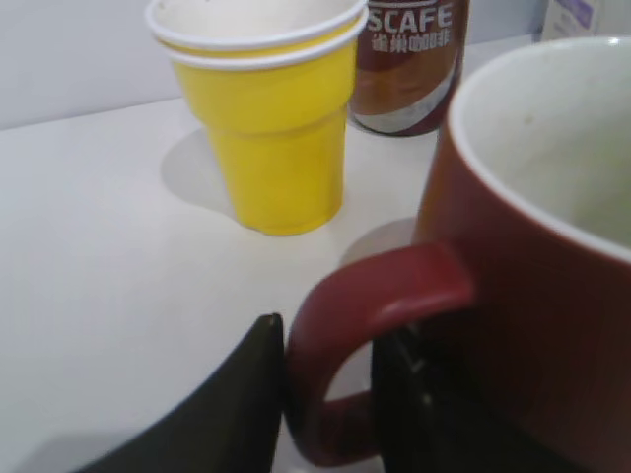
How far is the yellow paper cup @ (261, 118) laterally from where the fingertips are, in m? No need to be exact. Format: JSON Positive means right.
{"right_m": -0.02}
quick one: wrist camera frame, up or down for the fingers to point at the yellow paper cup @ (261, 118)
Format: JSON
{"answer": "up"}
Shift the hand to face the brown coffee bottle @ (409, 64): how much over and up or down, in m? No need to be exact. Format: JSON Positive means right and up.
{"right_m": 0.04, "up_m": 0.06}
If the end effector travels 0.07m straight along where it's pointed, does it stop short of the yellow paper cup @ (261, 118)? Format: JSON
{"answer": false}
Report the distance the brown coffee bottle @ (409, 64) lies ahead of the fingertips along the gripper's heading. Measure in m. No need to be exact. Format: JSON
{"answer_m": 0.13}
